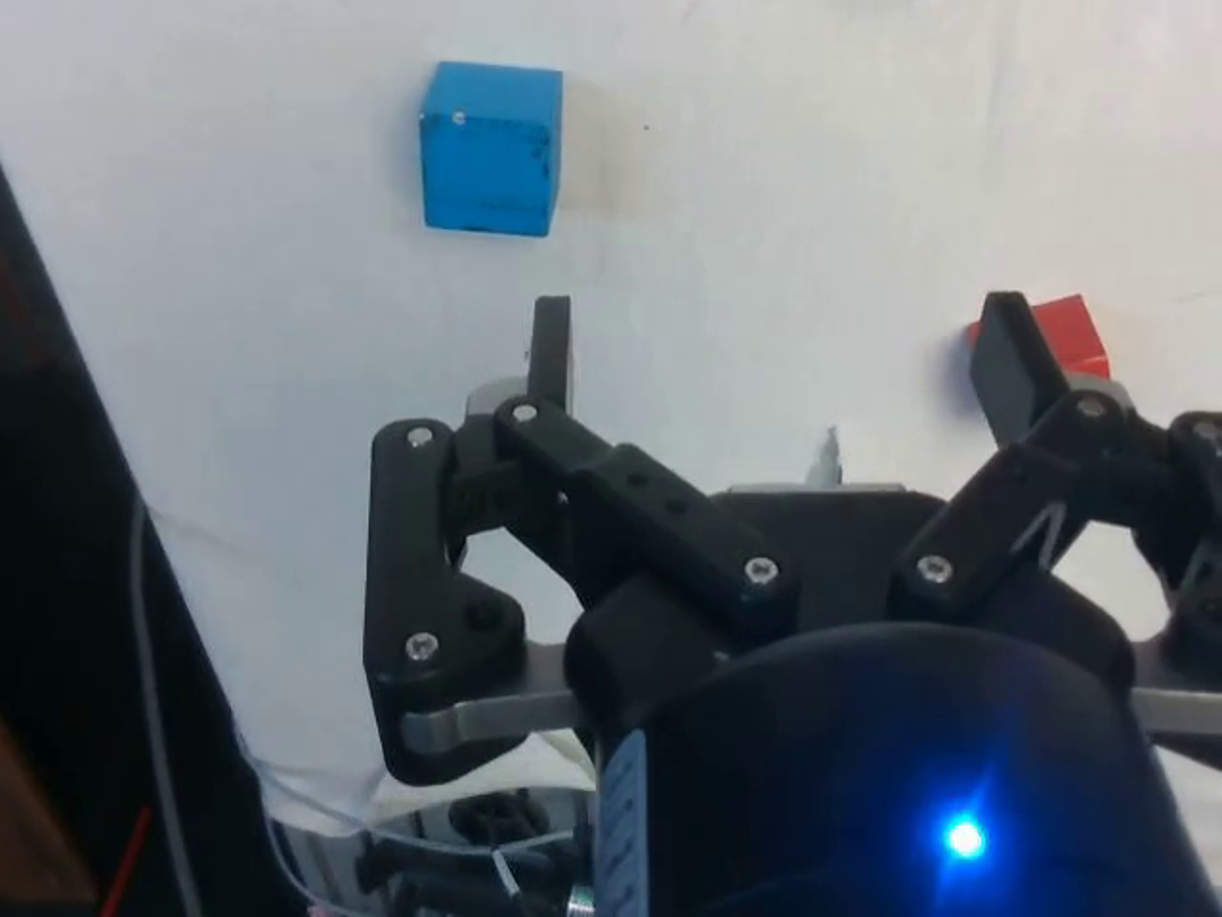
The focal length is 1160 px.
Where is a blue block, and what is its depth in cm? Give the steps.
Location: (489, 119)
Opposite edges: (483, 229), (496, 66)
Apparent span = √((496 − 483)² + (229 − 66)²) = 164 px
True span ≈ 6.4 cm
Depth = focal length × true span / apparent span = 1160 × 6.4 / 164 = 45.3 cm
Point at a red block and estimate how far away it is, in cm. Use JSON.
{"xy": [1066, 325], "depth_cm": 51.9}
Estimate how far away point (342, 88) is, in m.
0.482
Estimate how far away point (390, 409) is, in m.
0.590
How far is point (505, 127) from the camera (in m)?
0.438
